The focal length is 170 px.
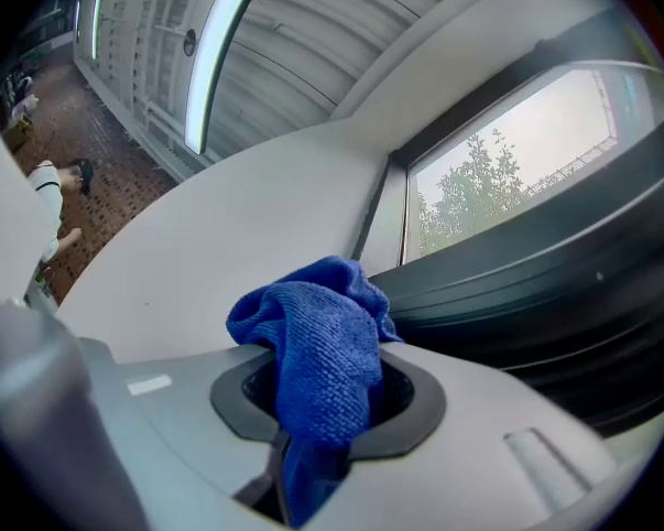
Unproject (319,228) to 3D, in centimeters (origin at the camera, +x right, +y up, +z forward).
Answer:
(-2.1, 6.3, 27.8)

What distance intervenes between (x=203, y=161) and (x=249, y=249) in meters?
1.656

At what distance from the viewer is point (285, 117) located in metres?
0.916

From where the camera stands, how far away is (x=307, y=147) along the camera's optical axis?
1.142 feet

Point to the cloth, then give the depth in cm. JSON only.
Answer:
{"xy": [316, 347], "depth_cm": 6.8}

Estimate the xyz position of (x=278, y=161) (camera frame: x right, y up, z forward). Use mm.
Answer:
(-104, 199, 277)

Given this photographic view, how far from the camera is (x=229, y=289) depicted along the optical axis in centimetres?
17.0

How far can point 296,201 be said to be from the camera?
0.884 feet

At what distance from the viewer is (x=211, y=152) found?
1033 mm

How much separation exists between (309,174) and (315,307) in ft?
1.043

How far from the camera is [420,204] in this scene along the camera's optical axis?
1.637 feet

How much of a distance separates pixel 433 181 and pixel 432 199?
0.118 meters

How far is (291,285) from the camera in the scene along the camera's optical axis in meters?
0.086

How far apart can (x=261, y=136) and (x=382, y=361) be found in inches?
63.30

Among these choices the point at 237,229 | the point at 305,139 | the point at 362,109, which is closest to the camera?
the point at 237,229

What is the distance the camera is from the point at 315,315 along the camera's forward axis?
74mm

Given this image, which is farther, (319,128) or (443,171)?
(443,171)
